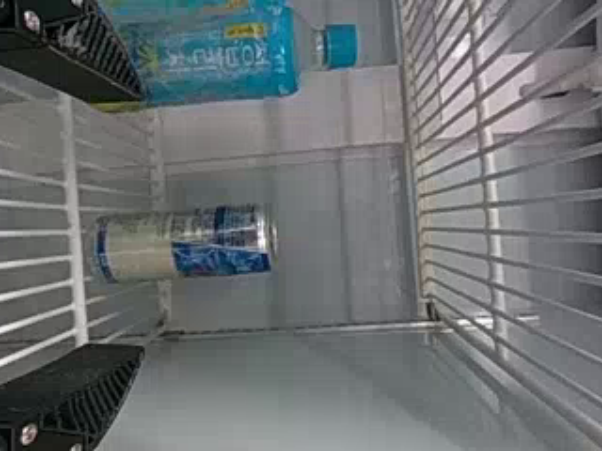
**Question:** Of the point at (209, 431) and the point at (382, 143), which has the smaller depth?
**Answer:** point at (209, 431)

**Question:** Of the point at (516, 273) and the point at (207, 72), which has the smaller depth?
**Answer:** point at (207, 72)

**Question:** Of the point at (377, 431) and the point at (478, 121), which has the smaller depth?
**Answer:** point at (377, 431)

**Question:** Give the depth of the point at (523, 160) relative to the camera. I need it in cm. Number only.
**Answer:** 44.7

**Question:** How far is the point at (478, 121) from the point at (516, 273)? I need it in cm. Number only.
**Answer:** 24.7

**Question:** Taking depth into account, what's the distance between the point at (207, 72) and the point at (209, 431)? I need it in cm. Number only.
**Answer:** 23.1

